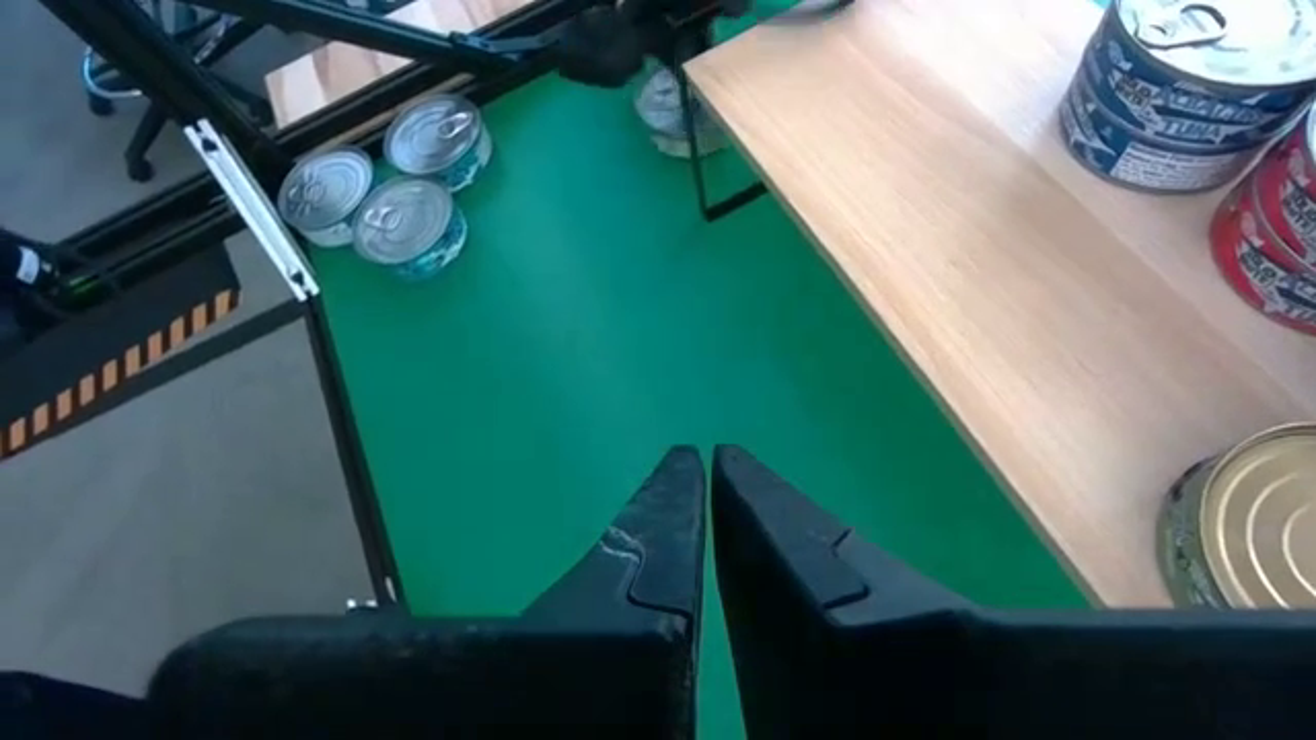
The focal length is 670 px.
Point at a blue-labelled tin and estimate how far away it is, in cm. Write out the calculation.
Position in the image: (408, 233)
Edge pixels: (365, 201), (460, 251)
Size in pixels = √((460 - 365)² + (251 - 201)²) = 107 px
Actual size ≈ 8.9 cm
Depth = focal length × actual size / size in pixels = 670 × 8.9 / 107 = 55.7 cm
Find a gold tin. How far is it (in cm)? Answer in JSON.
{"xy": [1236, 547], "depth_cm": 21.6}
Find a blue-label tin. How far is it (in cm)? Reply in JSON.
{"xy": [1154, 165], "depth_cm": 28.4}
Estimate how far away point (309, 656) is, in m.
0.034
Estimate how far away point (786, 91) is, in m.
0.362
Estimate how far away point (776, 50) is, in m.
0.376
